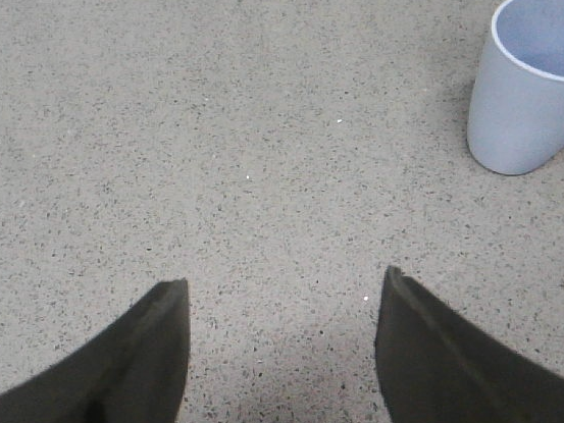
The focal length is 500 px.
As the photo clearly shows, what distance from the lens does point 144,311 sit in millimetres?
99

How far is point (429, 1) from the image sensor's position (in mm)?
458

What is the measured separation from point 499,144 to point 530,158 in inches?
0.93

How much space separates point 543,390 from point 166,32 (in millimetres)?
453

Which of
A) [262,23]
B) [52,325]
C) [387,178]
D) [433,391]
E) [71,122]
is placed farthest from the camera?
[262,23]

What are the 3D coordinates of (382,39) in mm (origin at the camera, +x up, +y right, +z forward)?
(151, 89, 436)

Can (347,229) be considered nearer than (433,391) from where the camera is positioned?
No

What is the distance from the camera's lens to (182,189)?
0.366 m

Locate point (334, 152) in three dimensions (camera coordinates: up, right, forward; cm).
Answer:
(4.5, 3.9, 37.6)

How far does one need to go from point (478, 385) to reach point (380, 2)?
45.0cm

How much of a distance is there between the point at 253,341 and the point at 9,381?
0.478 feet

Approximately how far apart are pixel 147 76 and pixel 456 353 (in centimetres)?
40.0

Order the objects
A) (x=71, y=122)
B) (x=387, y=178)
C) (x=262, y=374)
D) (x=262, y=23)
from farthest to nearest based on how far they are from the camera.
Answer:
(x=262, y=23), (x=71, y=122), (x=387, y=178), (x=262, y=374)

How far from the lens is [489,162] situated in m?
0.350

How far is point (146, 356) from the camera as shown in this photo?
0.292ft

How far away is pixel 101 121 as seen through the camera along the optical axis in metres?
0.404

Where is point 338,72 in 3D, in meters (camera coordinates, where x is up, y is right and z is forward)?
(0.117, 0.047, 0.419)

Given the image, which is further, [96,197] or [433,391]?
[96,197]

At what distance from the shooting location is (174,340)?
0.345ft

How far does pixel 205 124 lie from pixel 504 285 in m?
0.244

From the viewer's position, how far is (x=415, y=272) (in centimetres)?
32.2

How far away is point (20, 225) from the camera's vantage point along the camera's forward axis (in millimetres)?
358

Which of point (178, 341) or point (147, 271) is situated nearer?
point (178, 341)
